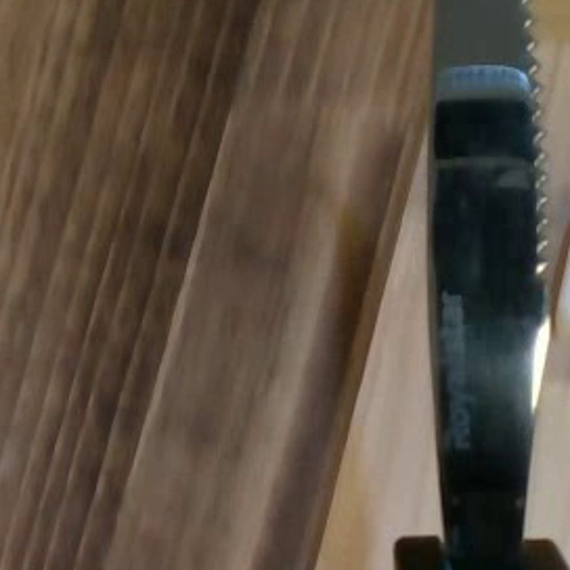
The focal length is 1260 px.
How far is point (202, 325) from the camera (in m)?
0.33
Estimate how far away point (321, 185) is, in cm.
32.7
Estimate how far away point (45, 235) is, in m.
0.34
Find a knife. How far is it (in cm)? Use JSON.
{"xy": [487, 204], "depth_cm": 15.4}
